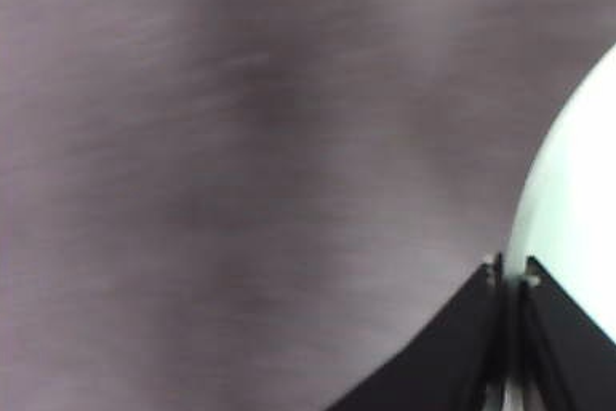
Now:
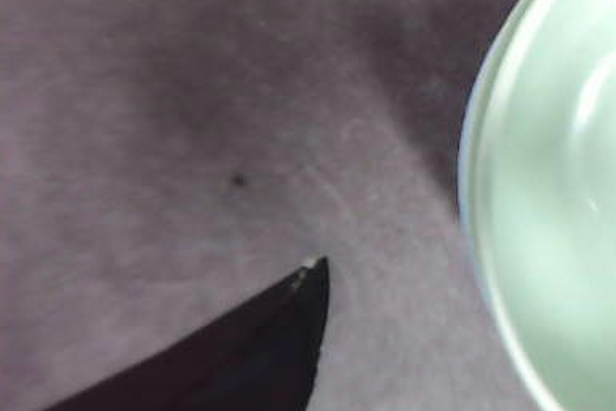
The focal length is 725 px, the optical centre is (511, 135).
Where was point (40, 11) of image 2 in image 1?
[505, 103]
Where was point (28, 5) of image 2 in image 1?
[497, 96]
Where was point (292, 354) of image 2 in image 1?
on the gripper
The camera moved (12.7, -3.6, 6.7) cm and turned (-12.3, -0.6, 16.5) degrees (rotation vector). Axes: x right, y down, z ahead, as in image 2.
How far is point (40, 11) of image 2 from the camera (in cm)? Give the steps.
Same point in image 1: (505, 103)
Lens distortion: small
Corrected for the turn = (505, 103) rotated by (12.3, 0.6, -16.5) degrees = (480, -53)
Disparity in x = 480 - 40 = 440 px
Pixels from centre = 480 - 511 = -31 px
Depth = (focal length * move right - pixels from centre * move ahead) / disparity = (725 * 12.7 - (-31) * 6.7) / 440 = (9207.5 - (-207.7)) / 440 = 9415.2 / 440 = 21.4 cm
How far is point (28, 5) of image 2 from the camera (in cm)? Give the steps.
Same point in image 1: (497, 96)
Lens distortion: small
Corrected for the turn = (497, 96) rotated by (12.3, 0.6, -16.5) degrees = (470, -57)
Disparity in x = 470 - 28 = 442 px
Pixels from centre = 470 - 511 = -41 px
Depth = (focal length * move right - pixels from centre * move ahead) / disparity = (725 * 12.7 - (-41) * 6.7) / 442 = (9207.5 - (-274.7)) / 442 = 9482.2 / 442 = 21.5 cm
